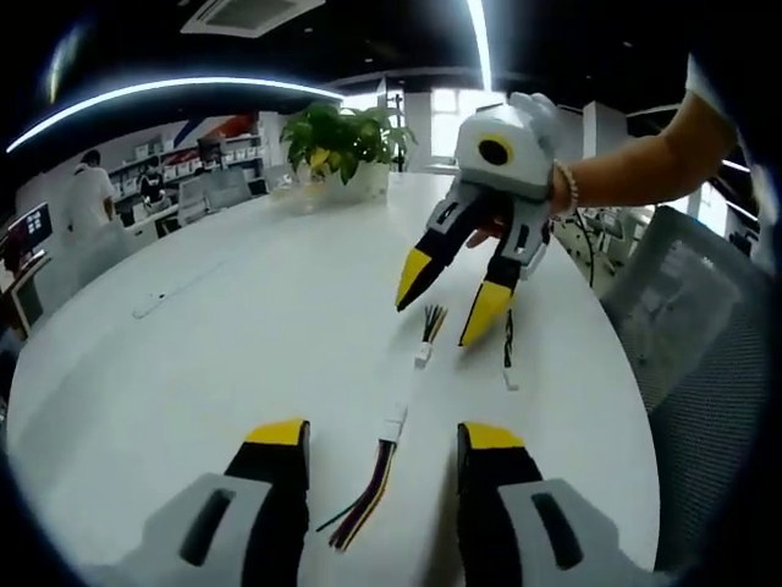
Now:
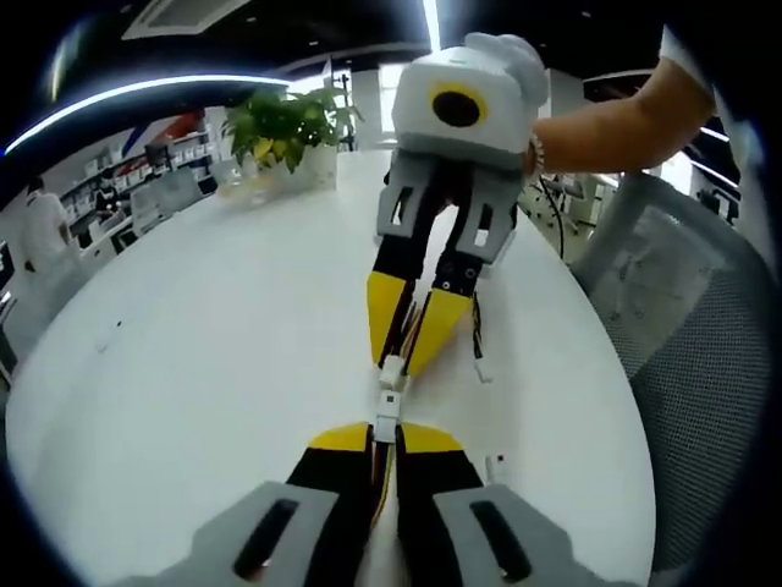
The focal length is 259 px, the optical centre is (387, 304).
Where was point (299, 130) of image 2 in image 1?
[355, 145]
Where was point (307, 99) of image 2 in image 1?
[364, 116]
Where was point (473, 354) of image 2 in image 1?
[503, 363]
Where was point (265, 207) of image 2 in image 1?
[316, 213]
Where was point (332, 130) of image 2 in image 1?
[386, 148]
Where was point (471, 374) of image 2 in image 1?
[499, 382]
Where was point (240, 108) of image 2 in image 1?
[296, 116]
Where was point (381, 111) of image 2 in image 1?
[432, 135]
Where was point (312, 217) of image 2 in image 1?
[361, 228]
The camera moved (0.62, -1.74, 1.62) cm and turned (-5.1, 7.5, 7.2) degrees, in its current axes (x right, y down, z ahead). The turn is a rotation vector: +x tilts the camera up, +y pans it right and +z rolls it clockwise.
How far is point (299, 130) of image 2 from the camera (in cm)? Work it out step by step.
Match in image 1: (355, 145)
Lens distortion: too large to triangulate
Depth ≈ 50.7 cm
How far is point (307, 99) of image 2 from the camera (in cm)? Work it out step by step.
Match in image 1: (364, 116)
Lens distortion: too large to triangulate
Depth ≈ 47.0 cm
